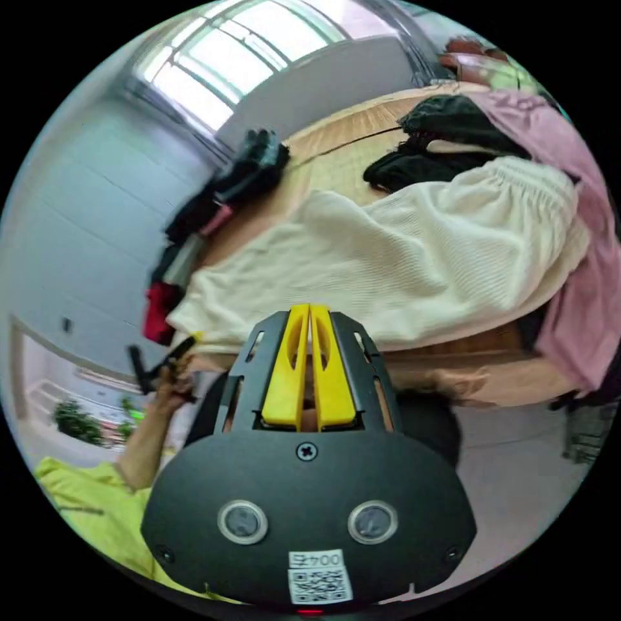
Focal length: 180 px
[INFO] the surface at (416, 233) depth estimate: 255 mm
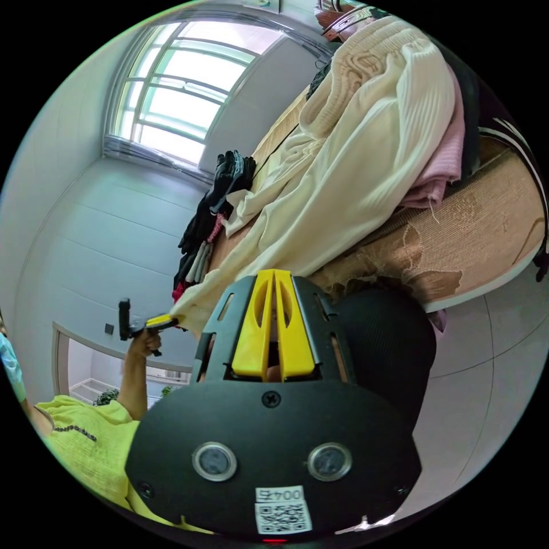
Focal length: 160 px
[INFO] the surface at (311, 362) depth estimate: 63 mm
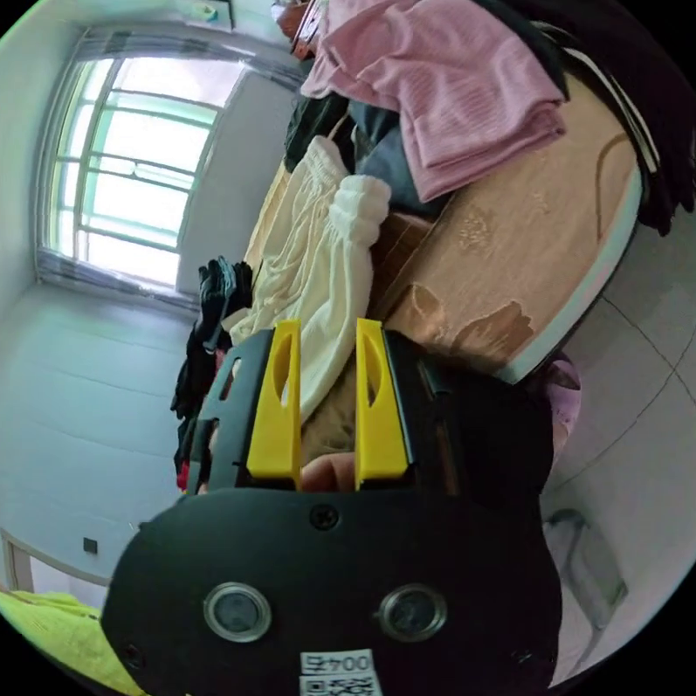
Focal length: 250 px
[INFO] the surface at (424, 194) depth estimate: 215 mm
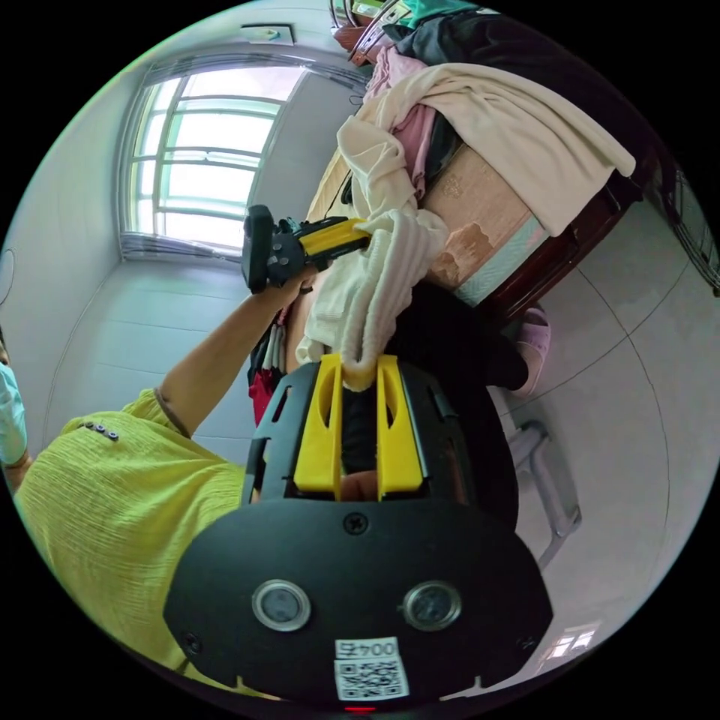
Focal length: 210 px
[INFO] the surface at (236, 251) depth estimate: 2628 mm
